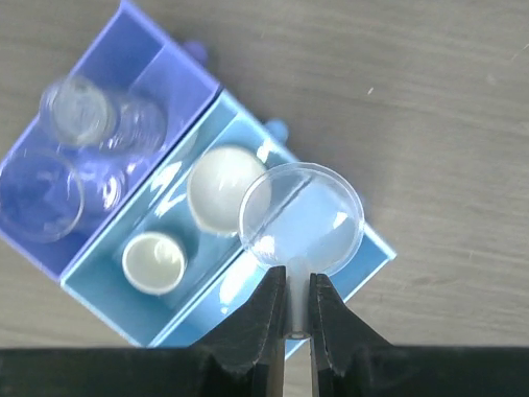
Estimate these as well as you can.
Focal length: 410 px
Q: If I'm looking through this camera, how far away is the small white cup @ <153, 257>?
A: 306 millimeters or so.
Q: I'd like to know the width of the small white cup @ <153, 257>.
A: Just about 45 millimeters.
